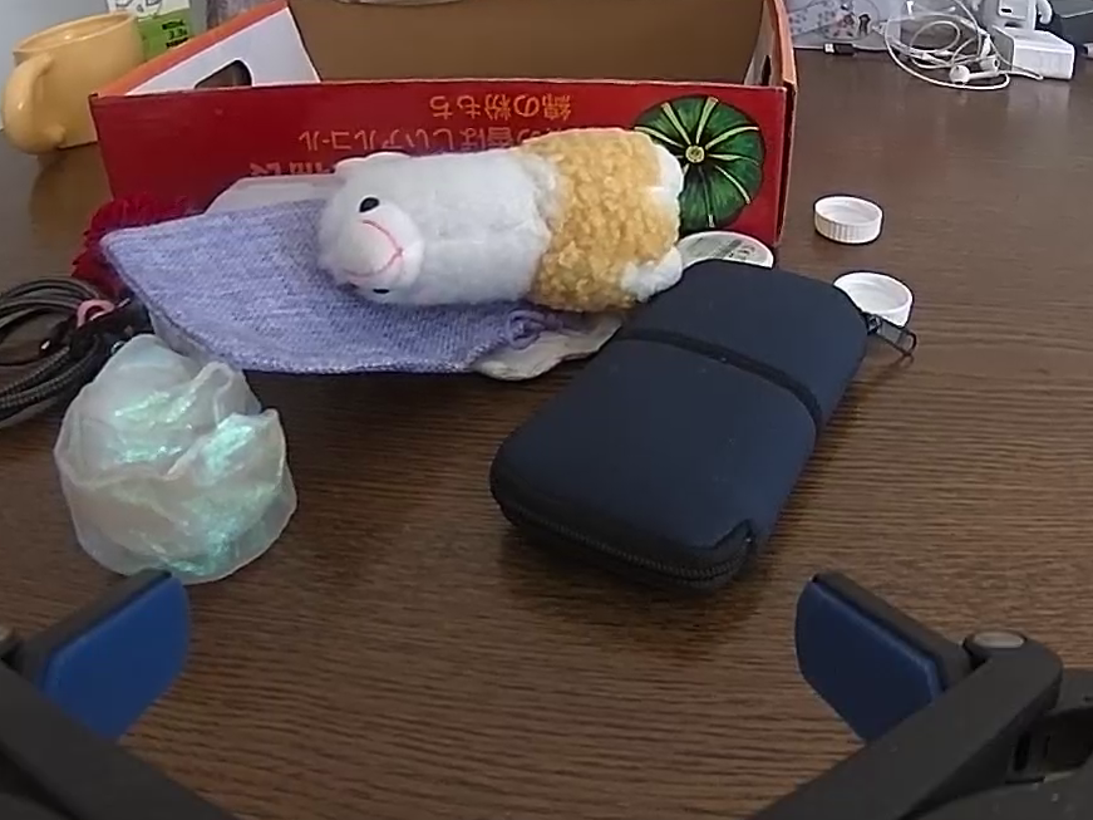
Turning the photo upside down by flipping it top to bottom, on which side would the lilac cloth pouch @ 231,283 appear, left or right?
left
If this image had been mistakenly mirrored left-to-right, on which side of the lilac cloth pouch would the plush sheep appear, right or left?
left
Taking min over x of the image's centre point and the plastic bag @ 168,458, which would be picked, the centre or the object?
the object
